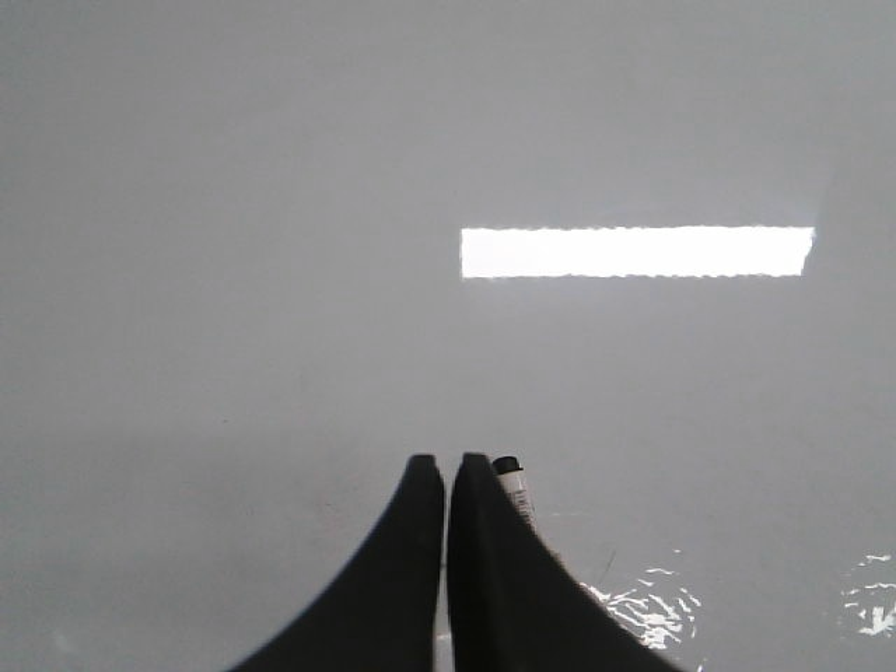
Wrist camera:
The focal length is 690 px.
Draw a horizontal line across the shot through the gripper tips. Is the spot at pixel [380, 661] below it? yes
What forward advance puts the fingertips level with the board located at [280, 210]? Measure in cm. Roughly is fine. 29 cm
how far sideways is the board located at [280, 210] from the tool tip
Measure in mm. left 90 mm
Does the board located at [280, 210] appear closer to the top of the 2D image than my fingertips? yes
